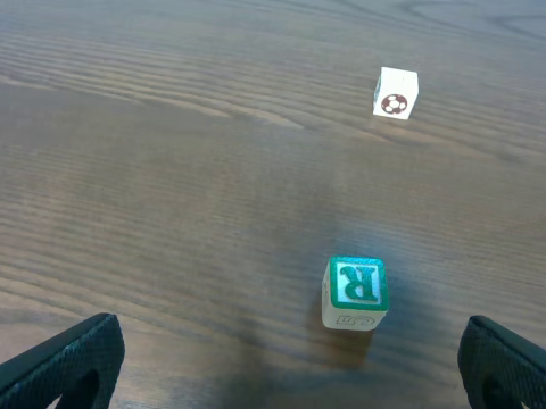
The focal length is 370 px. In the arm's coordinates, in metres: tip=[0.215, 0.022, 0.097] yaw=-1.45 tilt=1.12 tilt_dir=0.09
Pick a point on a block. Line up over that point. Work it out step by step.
Block: pixel (355, 291)
Spot straight below the gripper: below the image
Offset right in the image ≈ 0.040 m
Offset up in the image ≈ 0.050 m
Image right, in the arm's axes = (cos(yaw), sin(yaw)) = (cos(-1.45), sin(-1.45)) = (0.121, -0.993)
Image up, in the arm's axes = (-sin(yaw), cos(yaw)) = (0.993, 0.121)
Move = offset right × image right + offset up × image up = 0.040 × (0.121, -0.993) + 0.050 × (0.993, 0.121) = (0.054, -0.034) m
New position = tip + move = (0.215, 0.022) + (0.054, -0.034) = (0.269, -0.012) m
Distance to move = √(0.054² + (-0.034)²) = 0.064 m
Lined up to begin with (within 0.02 m)? 0.064 ≥ 0.02, so no
